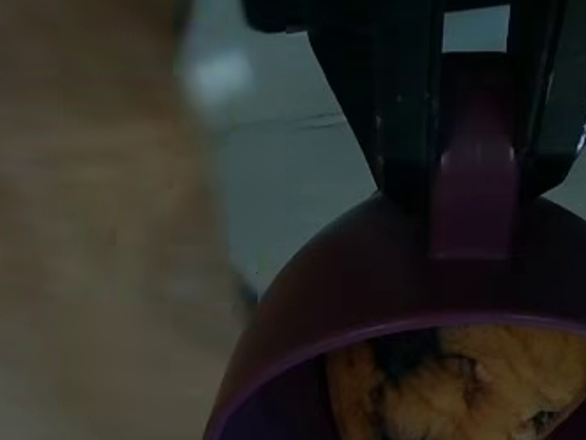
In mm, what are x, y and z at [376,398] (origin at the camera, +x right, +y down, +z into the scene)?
(19, 40, 153)

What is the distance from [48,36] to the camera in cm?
16.7

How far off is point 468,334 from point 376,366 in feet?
0.075

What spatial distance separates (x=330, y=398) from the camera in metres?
0.165

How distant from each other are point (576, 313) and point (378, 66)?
0.041 m

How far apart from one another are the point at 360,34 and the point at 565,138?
2.7 cm

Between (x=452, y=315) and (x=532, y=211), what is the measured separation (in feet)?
0.091

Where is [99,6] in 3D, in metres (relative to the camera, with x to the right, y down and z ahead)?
(-0.041, -0.046, 0.163)

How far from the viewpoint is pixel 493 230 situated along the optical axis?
86 millimetres

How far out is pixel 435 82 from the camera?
0.072 meters

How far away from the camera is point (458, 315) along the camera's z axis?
0.084m

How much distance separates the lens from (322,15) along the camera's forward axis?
0.227ft

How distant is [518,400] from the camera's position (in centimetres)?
14.1

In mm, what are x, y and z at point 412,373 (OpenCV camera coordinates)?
(26, 34, 149)

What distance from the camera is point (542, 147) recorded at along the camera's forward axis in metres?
0.078

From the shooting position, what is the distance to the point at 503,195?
0.268 feet

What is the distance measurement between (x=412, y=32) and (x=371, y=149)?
0.64 inches
